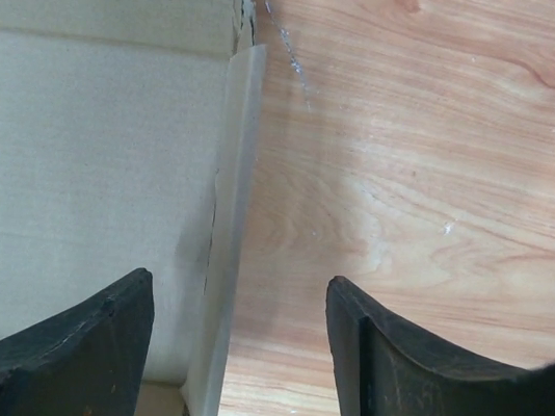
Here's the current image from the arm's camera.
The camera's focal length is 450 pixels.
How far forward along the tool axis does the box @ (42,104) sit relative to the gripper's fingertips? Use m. Close to 0.059 m.
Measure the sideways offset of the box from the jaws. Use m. My estimate is 0.074 m to the left.
